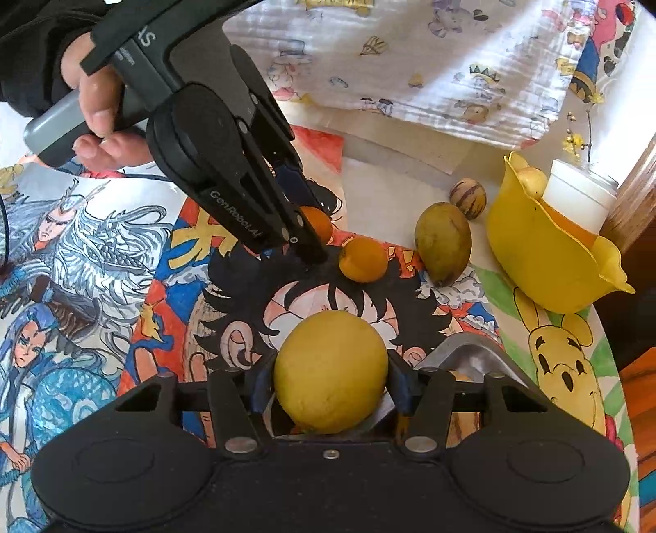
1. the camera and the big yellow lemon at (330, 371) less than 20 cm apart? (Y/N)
Y.
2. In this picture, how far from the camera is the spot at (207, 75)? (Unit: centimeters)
10.4
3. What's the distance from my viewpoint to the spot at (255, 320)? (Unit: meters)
0.181
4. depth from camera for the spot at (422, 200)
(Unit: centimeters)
34.8
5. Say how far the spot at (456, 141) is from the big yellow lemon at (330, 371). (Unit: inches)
13.6
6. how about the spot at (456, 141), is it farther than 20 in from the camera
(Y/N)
N.
